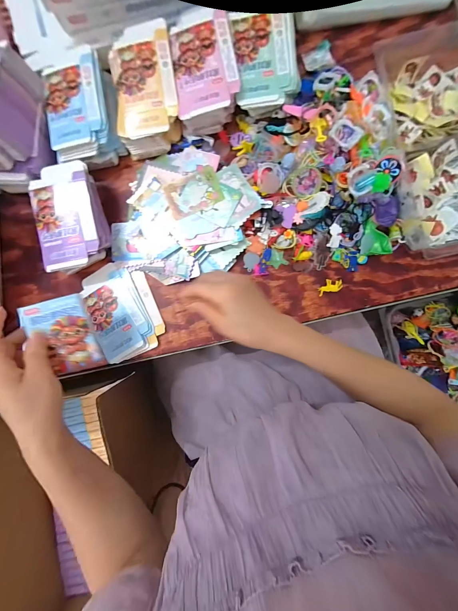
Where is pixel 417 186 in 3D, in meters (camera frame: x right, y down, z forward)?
(0.276, -0.174, 0.359)

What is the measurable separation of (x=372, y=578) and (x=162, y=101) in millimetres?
559

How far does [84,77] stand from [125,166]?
4.82 inches

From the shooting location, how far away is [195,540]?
193 mm

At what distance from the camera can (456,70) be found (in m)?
0.401

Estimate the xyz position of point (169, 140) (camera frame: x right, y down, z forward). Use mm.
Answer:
(-99, -275, 410)

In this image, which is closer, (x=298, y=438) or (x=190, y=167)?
(x=298, y=438)

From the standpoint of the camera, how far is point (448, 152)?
14.09 inches

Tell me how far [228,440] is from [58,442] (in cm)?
18.6

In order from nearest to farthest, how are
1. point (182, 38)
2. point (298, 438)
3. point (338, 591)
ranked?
1. point (338, 591)
2. point (298, 438)
3. point (182, 38)

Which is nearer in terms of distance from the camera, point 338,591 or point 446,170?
point 338,591

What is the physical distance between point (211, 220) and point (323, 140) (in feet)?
0.648

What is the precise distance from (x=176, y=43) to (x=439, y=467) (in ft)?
1.948

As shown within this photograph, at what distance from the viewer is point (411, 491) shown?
18.1 centimetres

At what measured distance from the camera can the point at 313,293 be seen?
0.404 meters

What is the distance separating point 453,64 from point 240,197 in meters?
0.417

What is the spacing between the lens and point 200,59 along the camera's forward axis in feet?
1.167

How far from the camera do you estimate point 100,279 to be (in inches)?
16.11

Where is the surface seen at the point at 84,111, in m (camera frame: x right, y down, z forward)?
(-0.217, -0.291, 0.369)

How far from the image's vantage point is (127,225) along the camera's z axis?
41.1 cm

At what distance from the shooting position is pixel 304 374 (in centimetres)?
40.8

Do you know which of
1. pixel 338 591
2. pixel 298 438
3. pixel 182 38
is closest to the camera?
pixel 338 591

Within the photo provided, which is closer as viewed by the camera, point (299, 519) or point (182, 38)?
point (299, 519)
